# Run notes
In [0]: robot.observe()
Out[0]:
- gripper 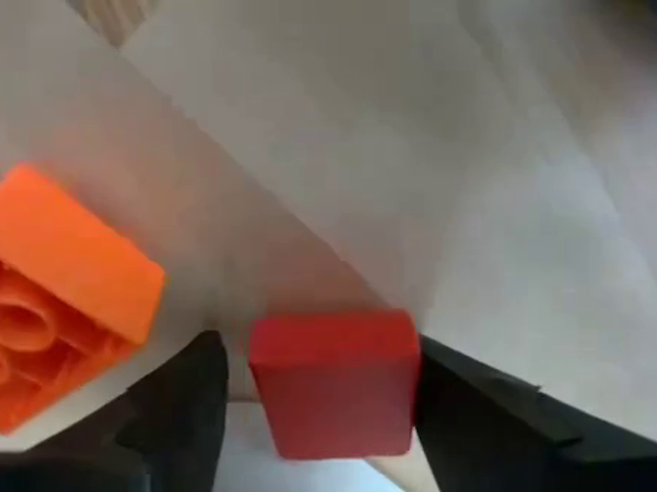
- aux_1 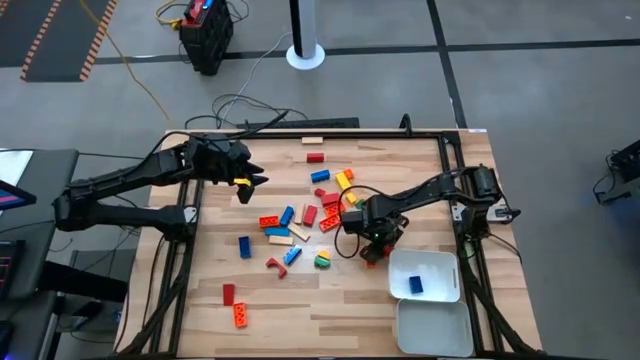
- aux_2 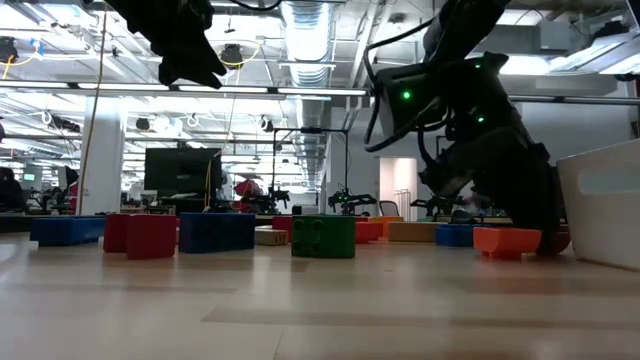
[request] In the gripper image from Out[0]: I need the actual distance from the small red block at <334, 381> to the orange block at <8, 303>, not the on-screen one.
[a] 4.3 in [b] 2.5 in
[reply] [b]
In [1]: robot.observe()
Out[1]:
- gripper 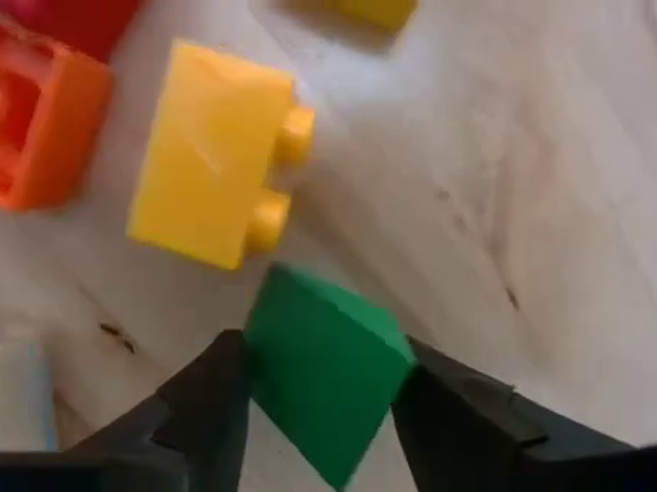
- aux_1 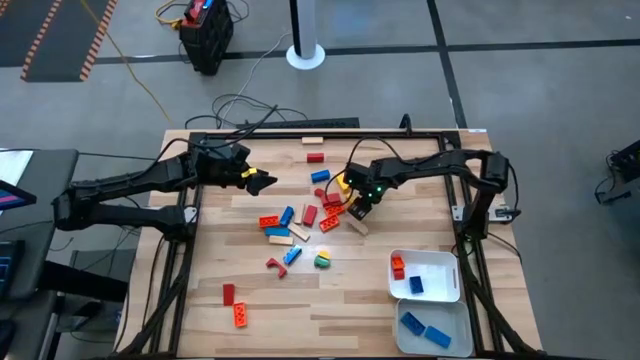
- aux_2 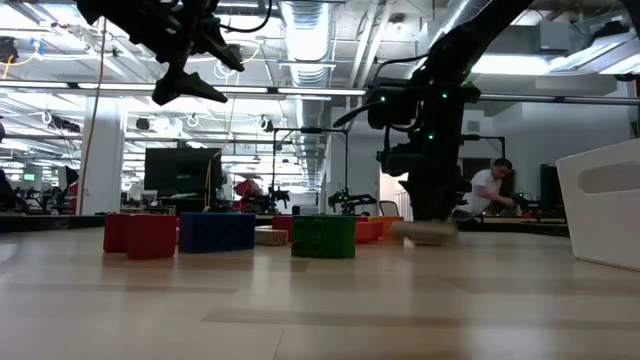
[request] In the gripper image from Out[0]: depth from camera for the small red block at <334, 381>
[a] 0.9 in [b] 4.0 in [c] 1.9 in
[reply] [b]
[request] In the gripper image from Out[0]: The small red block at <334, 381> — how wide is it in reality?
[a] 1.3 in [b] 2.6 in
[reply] [a]
